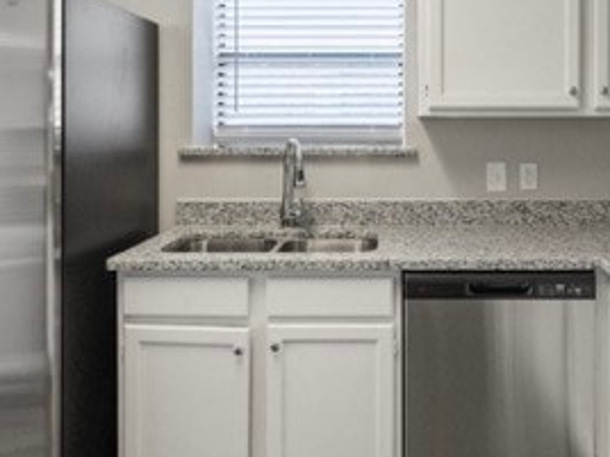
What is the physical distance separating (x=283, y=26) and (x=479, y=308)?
1.57 metres

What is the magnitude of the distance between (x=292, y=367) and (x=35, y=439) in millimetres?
748

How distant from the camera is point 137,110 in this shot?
2.91 m

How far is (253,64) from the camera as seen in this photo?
3.32 meters

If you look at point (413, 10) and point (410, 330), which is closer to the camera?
point (410, 330)

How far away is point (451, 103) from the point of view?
8.85 feet

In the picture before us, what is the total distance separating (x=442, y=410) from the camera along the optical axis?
2.44 m

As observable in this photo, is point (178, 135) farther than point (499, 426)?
Yes

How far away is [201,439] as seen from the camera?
2551 millimetres

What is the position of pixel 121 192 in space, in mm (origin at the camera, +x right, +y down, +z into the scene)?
(-626, -135, 2772)

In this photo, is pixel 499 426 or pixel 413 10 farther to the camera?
pixel 413 10

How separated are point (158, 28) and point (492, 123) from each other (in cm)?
141

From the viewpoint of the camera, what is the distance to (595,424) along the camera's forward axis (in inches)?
93.7

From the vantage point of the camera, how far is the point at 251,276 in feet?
8.17

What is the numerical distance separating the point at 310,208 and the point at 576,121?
1128 millimetres

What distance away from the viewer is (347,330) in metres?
2.46

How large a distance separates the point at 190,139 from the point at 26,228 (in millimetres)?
1025

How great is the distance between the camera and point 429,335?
2415mm

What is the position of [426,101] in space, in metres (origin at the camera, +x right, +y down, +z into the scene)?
(0.45, -0.47, 2.75)

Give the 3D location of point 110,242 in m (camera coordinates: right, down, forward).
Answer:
(-0.64, 0.04, 2.69)

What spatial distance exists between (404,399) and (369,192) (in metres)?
0.95
